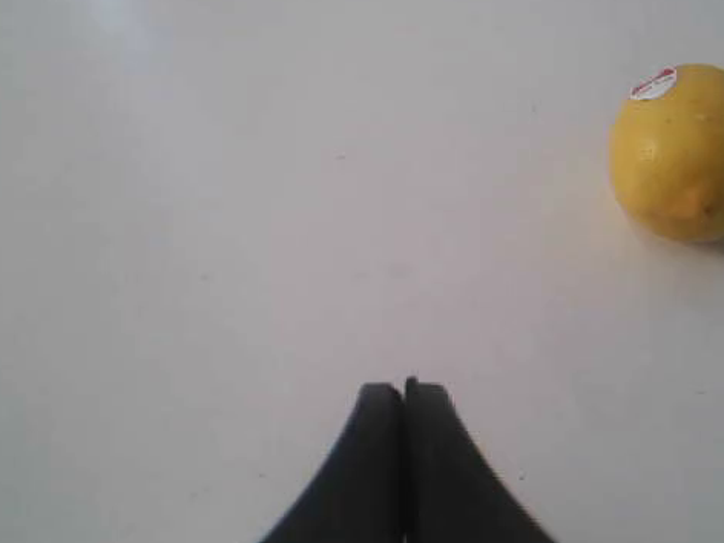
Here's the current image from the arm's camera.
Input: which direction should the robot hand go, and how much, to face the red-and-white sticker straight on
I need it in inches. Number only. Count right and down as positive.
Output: [+3.3, -1.1]
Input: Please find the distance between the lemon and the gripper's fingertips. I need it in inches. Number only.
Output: 6.3
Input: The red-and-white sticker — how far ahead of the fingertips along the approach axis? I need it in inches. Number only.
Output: 6.1
